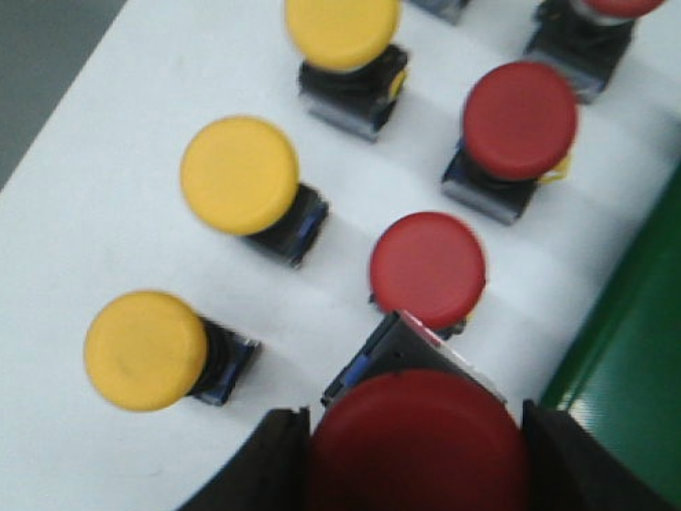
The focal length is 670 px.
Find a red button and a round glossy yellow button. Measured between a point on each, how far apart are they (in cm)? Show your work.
Red button: at (519, 113), depth ~ 21.8 cm
Round glossy yellow button: at (339, 35), depth ~ 22.0 cm
Offset in the image plane ~ 6.4 cm
Depth offset = 22.0 - 21.8 = 0.2 cm
Total distance = sqrt(offset in the image plane**2 + depth offset**2) = sqrt(6.4**2 + 0.2**2) = 6.4 cm
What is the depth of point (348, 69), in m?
0.233
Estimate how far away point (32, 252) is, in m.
0.290
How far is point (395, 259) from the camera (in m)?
0.214
